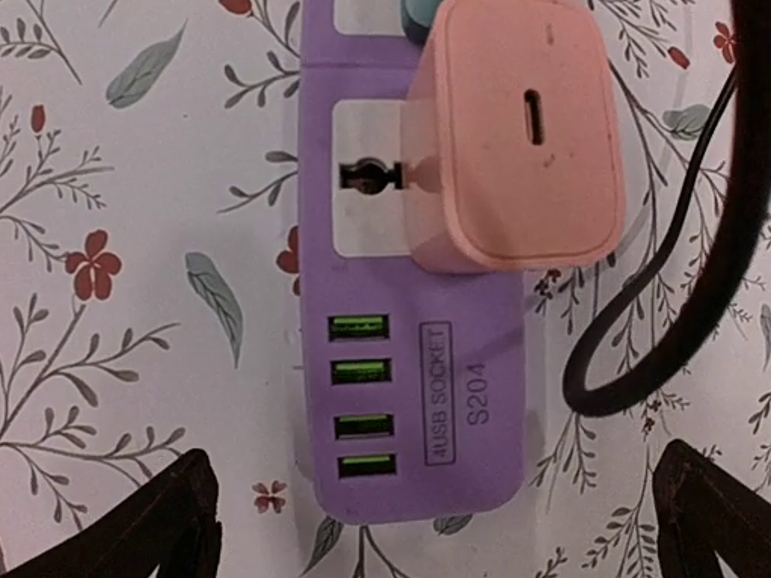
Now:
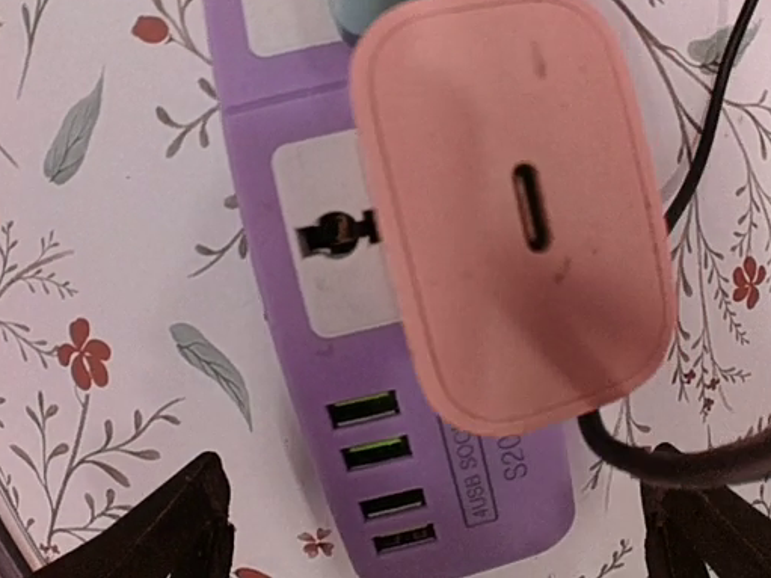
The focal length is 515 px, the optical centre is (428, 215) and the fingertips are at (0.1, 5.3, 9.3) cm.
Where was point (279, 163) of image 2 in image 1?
[338, 113]
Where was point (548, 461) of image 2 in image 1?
[507, 414]
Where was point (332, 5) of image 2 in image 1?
[405, 3]
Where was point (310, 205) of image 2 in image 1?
[354, 149]
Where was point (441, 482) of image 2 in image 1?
[411, 412]
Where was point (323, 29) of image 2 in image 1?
[390, 24]
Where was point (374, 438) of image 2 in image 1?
[362, 356]
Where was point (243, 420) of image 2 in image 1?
[231, 355]
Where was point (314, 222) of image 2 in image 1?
[355, 162]
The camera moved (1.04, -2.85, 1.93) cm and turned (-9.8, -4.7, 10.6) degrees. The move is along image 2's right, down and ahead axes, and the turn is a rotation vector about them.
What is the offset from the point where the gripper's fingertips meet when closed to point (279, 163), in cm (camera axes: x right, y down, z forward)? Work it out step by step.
Match in image 1: (338, 113)
Lens distortion: small
Corrected for the turn = (338, 113) rotated by (9.8, 4.7, -10.6) degrees = (352, 35)
Parallax in y = 35 − 163 = -128 px
Pixels from centre = 35 − 215 = -180 px
Depth = (focal length × move down − pixels from centre × move ahead) / parallax = (515 × (-2.85) − (-180) × 1.93) / (-128) = (-1467.75 − (-347.4)) / (-128) = -1120.35 / (-128) = 8.8 cm
Right of the camera = (x − centre x) × depth / focal length = (279 − 428) × 8.8 / 515 = -2.5 cm
Down from the camera = (y − centre y) × depth / focal length = (163 − 215) × 8.8 / 515 = -0.9 cm
From the fingertips = (right, down, depth) − fingertips = (-2.5, -0.9, 8.8) − (0.1, 5.3, 9.3) = (-2.6, -6.2, -0.5) cm
Between the fingers? no
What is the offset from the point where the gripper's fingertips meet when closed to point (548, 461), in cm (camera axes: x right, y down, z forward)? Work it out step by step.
Match in image 1: (507, 414)
Lens distortion: too large to triangulate
Estimated depth ≈ 9.3 cm
Right of the camera ≈ 2.4 cm
Down from the camera ≈ 4.9 cm
From the fingertips = (right, down, depth) − fingertips = (2.4, 4.9, 9.3) − (0.1, 5.3, 9.3) = (2.3, -0.4, 0.0) cm
Between the fingers? maybe
